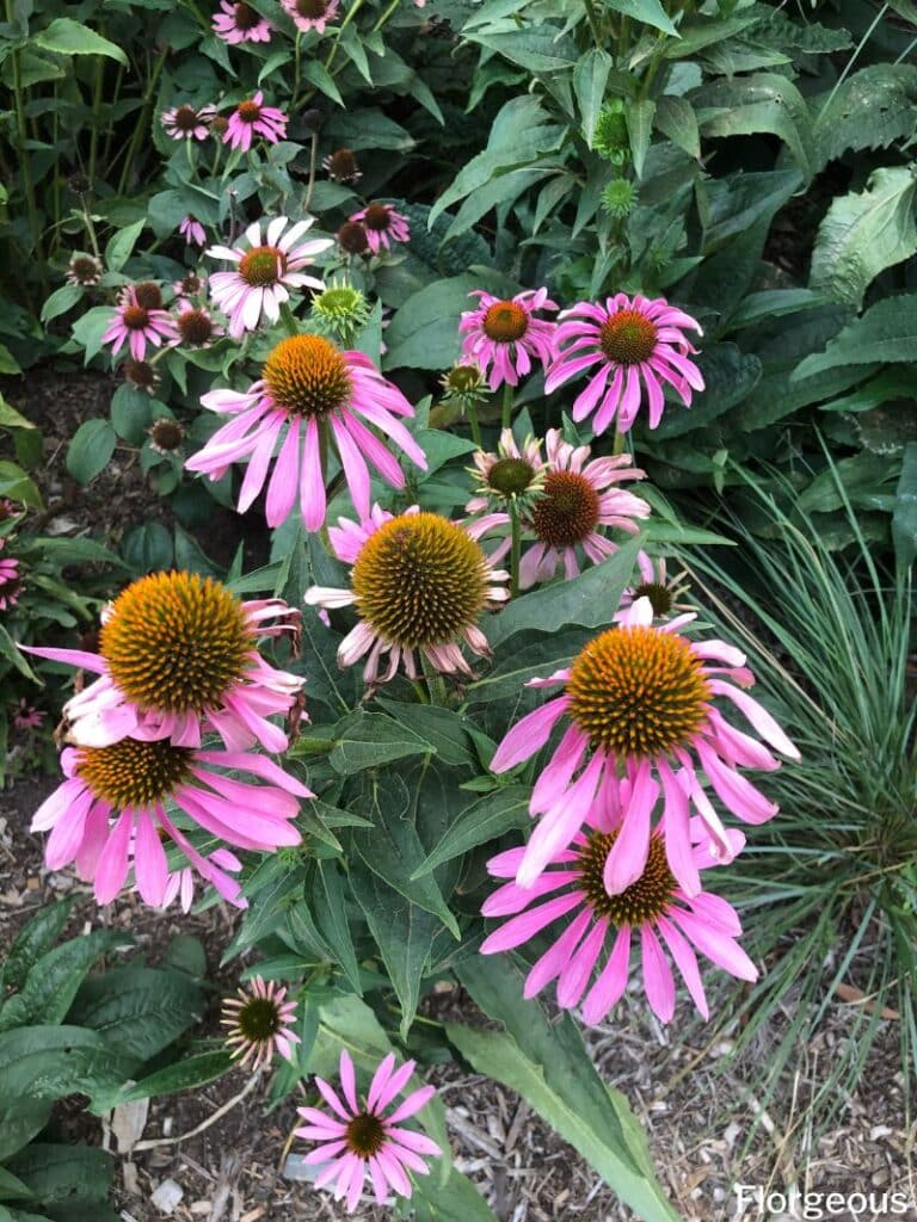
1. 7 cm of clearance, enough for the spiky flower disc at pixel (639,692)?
Yes.
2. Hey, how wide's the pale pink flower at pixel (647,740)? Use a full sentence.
For the pale pink flower at pixel (647,740), the width is 8.0 cm.
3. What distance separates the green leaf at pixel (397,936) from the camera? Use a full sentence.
From the lens, the green leaf at pixel (397,936) is about 40.4 cm away.
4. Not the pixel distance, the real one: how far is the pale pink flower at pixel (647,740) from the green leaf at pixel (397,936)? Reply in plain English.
Straight-line distance, the pale pink flower at pixel (647,740) to the green leaf at pixel (397,936): 10.1 cm.
